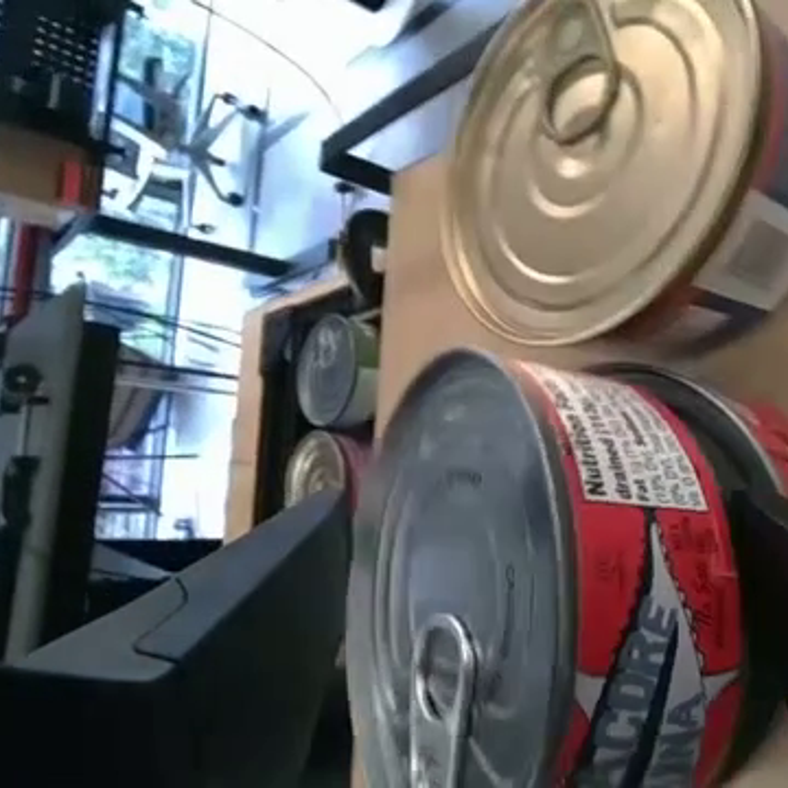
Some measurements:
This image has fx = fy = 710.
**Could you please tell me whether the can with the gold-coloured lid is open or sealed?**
The can with the gold-coloured lid is sealed, with its pull tab still in place.

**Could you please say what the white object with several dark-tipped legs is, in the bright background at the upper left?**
It appears to be a white office chair with a wheeled base.

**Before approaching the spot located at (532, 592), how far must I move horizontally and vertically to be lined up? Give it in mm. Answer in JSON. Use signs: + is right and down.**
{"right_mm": -4, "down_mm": 2}

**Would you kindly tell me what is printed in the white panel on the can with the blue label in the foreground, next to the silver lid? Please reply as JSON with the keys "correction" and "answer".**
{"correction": "The label on the silver-lidded can in the foreground is red, not blue.", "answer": "The white panel shows nutrition facts."}

